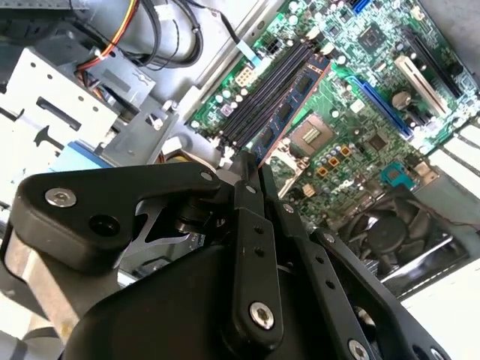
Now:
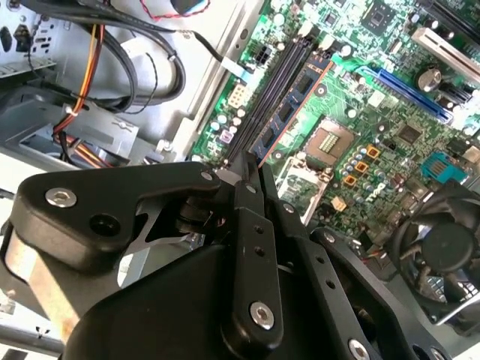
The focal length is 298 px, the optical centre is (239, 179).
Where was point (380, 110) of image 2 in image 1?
[358, 117]
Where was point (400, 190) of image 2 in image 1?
[360, 188]
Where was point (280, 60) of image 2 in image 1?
[287, 54]
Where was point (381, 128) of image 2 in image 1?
[356, 132]
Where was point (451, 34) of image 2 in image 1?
[424, 66]
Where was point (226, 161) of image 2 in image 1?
[221, 132]
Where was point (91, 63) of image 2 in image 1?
[129, 15]
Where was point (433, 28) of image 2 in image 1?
[411, 58]
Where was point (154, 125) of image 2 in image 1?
[163, 87]
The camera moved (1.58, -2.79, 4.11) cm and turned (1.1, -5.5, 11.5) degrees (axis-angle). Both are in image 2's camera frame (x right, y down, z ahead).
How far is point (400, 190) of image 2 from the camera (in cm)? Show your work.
Match in image 1: (360, 188)
Lens distortion: small
Corrected for the turn = (360, 188) rotated by (-1.1, 5.5, -11.5) degrees = (395, 166)
Disparity in y = 166 − 190 = -24 px
Pixels from centre = 166 − 179 = -13 px
Depth = (focal length × move down − pixels from centre × move ahead) ÷ disparity = (298 × (-2.79) − (-13) × 4.11) ÷ (-24) = (-831.42 − (-53.43)) ÷ (-24) = -777.99 ÷ (-24) = 32.4 cm
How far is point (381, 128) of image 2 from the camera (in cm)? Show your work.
Match in image 1: (356, 132)
Lens distortion: small
Corrected for the turn = (356, 132) rotated by (-1.1, 5.5, -11.5) degrees = (378, 110)
Disparity in y = 110 − 128 = -18 px
Pixels from centre = 110 − 179 = -69 px
Depth = (focal length × move down − pixels from centre × move ahead) ÷ disparity = (298 × (-2.79) − (-69) × 4.11) ÷ (-18) = (-831.42 − (-283.59)) ÷ (-18) = -547.83 ÷ (-18) = 30.4 cm
